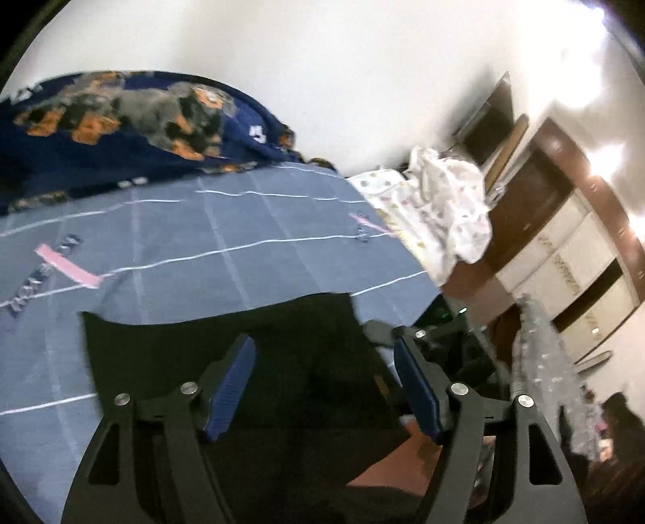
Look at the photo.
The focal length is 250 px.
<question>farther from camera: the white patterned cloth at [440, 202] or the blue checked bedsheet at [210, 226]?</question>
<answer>The white patterned cloth.</answer>
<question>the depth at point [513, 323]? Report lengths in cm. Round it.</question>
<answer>About 152 centimetres.</answer>
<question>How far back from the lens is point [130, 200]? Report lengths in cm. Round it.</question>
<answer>About 27 centimetres.</answer>
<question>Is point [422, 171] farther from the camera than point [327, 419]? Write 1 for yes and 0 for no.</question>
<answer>1</answer>
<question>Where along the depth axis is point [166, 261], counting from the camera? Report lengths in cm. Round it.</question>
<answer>About 26 centimetres.</answer>
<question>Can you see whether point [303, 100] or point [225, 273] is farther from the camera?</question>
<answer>Point [303, 100].</answer>
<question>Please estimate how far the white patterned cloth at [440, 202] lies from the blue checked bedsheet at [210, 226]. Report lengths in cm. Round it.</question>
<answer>About 92 centimetres.</answer>
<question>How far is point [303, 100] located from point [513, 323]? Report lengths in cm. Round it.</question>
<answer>About 203 centimetres.</answer>
